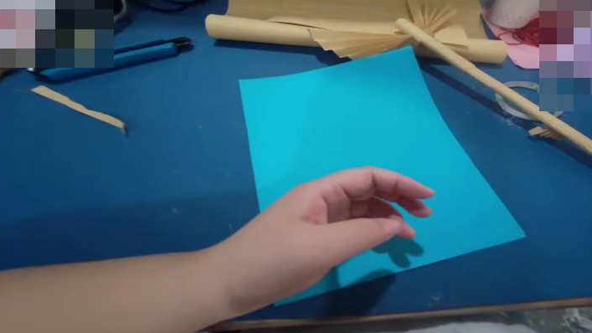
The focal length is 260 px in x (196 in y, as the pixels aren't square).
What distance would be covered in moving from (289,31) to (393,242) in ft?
1.137

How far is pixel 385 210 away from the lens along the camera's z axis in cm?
17.8

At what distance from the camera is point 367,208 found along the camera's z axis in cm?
18.4

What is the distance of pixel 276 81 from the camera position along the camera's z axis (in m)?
0.310

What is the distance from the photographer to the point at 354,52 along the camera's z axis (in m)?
0.303

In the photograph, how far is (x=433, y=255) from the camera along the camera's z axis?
192 mm

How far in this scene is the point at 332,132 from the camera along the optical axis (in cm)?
25.8

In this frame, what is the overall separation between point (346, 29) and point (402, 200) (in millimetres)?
314

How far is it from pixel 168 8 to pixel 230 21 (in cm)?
14.2

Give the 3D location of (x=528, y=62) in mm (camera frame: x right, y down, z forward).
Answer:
(330, -198, 300)

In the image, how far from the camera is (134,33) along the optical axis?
0.395 m

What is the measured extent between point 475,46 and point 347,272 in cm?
38.9

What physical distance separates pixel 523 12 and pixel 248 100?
0.461 metres

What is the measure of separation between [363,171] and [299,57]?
272 millimetres

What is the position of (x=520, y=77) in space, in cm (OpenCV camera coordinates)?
(31.0, -16.5, 29.6)

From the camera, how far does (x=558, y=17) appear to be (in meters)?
0.263

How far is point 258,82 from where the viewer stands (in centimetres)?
31.7

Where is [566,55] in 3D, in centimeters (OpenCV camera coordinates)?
(35.1, -19.4, 26.2)
